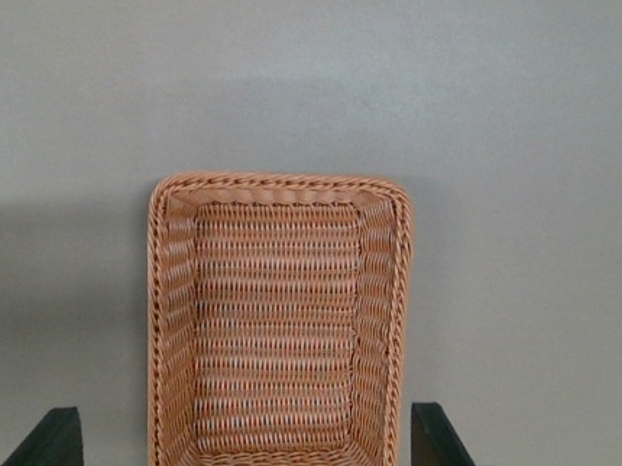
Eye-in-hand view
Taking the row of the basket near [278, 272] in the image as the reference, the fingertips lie below it.
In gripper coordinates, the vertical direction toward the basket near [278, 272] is down.
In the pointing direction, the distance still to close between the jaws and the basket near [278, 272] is 41.3 centimetres.
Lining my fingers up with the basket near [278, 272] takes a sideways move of 0.9 centimetres right.
